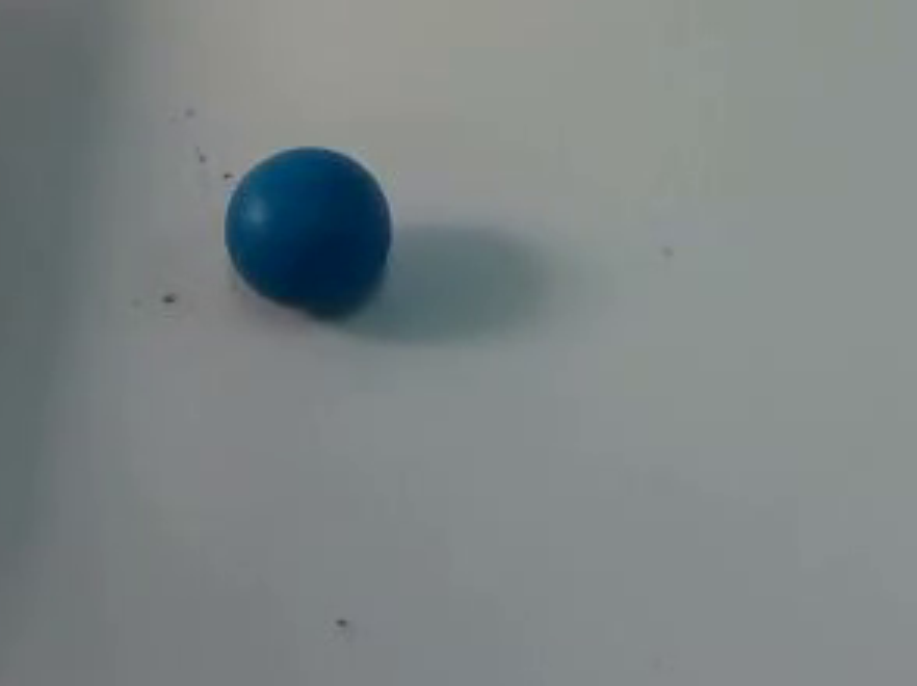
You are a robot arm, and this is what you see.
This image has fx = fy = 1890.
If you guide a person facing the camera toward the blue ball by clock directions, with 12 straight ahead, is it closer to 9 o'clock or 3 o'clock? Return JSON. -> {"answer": "3 o'clock"}
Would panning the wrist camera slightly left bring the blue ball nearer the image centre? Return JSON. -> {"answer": "yes"}
